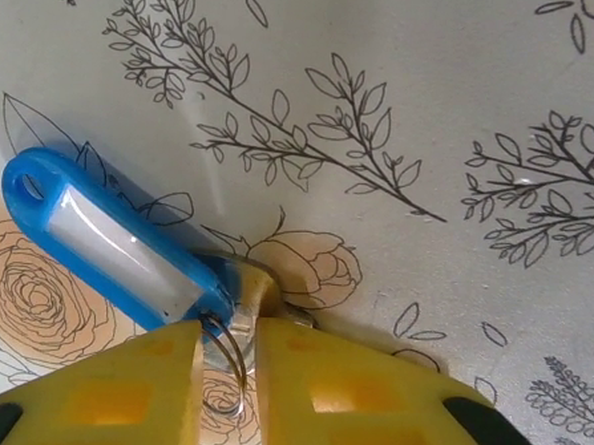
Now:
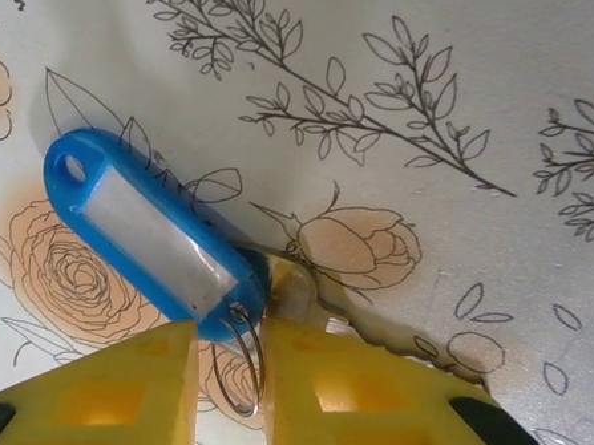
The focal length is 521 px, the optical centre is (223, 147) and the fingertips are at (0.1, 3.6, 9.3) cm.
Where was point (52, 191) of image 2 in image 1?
[13, 208]
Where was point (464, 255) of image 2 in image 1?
[401, 277]
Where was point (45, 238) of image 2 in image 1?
[1, 259]
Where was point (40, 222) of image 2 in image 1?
out of view
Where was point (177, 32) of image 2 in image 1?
[131, 62]
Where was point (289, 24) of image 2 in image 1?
[236, 58]
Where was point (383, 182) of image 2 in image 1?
[325, 207]
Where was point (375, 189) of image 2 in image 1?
[318, 214]
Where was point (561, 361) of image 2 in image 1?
[490, 376]
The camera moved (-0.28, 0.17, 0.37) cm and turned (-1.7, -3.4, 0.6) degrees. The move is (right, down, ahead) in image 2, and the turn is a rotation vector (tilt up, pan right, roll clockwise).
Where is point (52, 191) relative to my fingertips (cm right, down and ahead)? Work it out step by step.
Match in image 1: (13, 208)
Lens distortion: small
Without the rotation = (13, 208) rotated by (1.7, 3.4, -0.6) degrees = (49, 193)
Disparity in x = 49 - 52 = -3 px, too small to triangulate
Estimated depth: about 9.8 cm
Right of the camera = (x - centre x) * depth / focal length = (52 - 223) * 9.8 / 521 = -3.2 cm
Down from the camera = (y - centre y) * depth / focal length = (191 - 147) * 9.8 / 521 = 0.8 cm
Offset = (right, down, depth) - fingertips = (-3.2, 0.8, 9.8) - (0.1, 3.6, 9.3) = (-3.3, -2.8, 0.5) cm
Would closing now pinch that exact spot? no
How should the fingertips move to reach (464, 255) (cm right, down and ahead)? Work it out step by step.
Match in image 1: (401, 277)
Lens distortion: small
Without the rotation = (401, 277) rotated by (1.7, 3.4, -0.6) degrees = (436, 261)
Disparity in x = 436 - 464 = -28 px
Pixels from centre = 436 - 223 = 213 px
Depth = (focal length * move right - pixels from centre * move ahead) / disparity = (521 * (-0.28) - 213 * 0.37) / (-28) = (-145.88 - 78.81) / (-28) = -224.69 / (-28) = 8.0 cm
Right of the camera = (x - centre x) * depth / focal length = (464 - 223) * 8.0 / 521 = 3.7 cm
Down from the camera = (y - centre y) * depth / focal length = (255 - 147) * 8.0 / 521 = 1.7 cm
Offset = (right, down, depth) - fingertips = (3.7, 1.7, 8.0) - (0.1, 3.6, 9.3) = (3.6, -1.9, -1.3) cm
Would closing now pinch that exact spot? no
